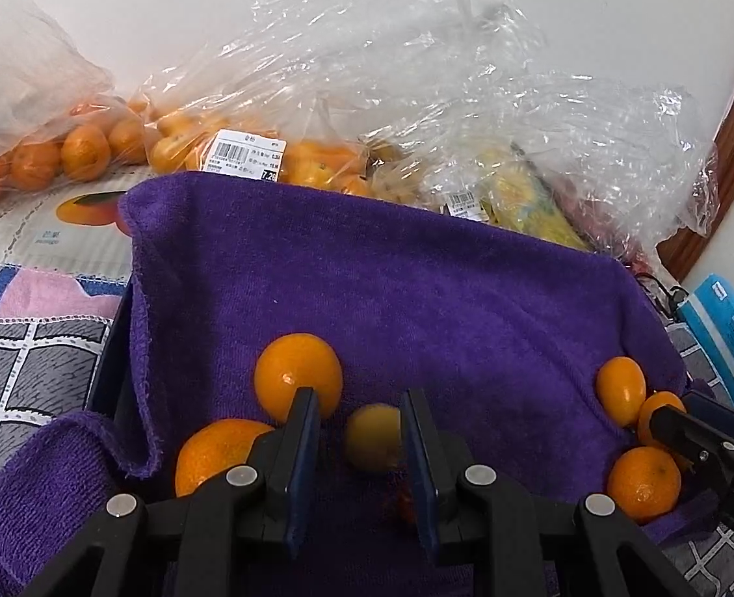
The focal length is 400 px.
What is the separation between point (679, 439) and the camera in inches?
5.50

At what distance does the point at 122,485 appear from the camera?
88mm

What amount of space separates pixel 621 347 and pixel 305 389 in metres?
0.248

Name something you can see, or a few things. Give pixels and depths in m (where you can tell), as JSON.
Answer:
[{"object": "small yellowish fruit", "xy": [374, 437]}, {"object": "purple terry towel", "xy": [432, 289], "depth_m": 0.237}]

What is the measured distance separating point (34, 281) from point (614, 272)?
0.389 meters

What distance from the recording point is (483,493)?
0.072 meters

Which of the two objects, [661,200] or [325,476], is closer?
[325,476]

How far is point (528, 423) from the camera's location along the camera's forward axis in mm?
183

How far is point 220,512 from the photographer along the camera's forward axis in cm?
6.5

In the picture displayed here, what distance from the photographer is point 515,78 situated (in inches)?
10.74

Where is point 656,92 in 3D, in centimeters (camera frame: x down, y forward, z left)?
(-14.5, 20.0, -20.6)

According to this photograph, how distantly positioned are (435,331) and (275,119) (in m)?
0.174

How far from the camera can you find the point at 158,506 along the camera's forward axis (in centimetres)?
6.9

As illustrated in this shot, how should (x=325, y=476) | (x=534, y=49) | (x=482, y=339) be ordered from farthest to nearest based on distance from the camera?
(x=534, y=49)
(x=482, y=339)
(x=325, y=476)

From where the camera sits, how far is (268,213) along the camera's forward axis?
0.208 m

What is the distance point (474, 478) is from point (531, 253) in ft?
0.715

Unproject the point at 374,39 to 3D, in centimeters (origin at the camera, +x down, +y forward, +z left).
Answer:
(-19.0, 24.9, -0.6)

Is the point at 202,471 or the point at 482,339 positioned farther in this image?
the point at 482,339
